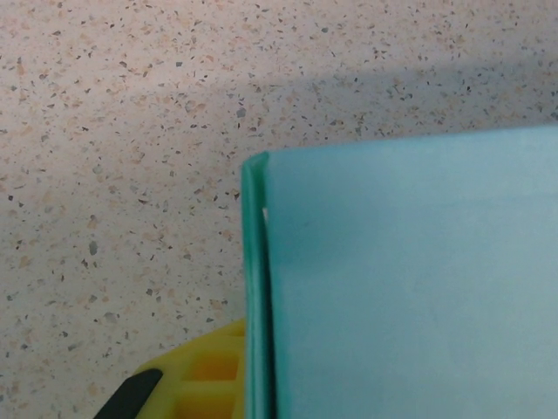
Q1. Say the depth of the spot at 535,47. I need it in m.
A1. Roughly 0.18 metres.

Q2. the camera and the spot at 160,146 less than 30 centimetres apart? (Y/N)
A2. Y.

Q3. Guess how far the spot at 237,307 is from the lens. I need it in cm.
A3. Roughly 13 centimetres.

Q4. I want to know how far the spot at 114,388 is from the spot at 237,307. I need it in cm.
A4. Roughly 5 centimetres.

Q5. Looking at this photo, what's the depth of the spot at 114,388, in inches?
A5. Roughly 5 inches.

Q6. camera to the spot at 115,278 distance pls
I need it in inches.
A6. Roughly 5 inches.

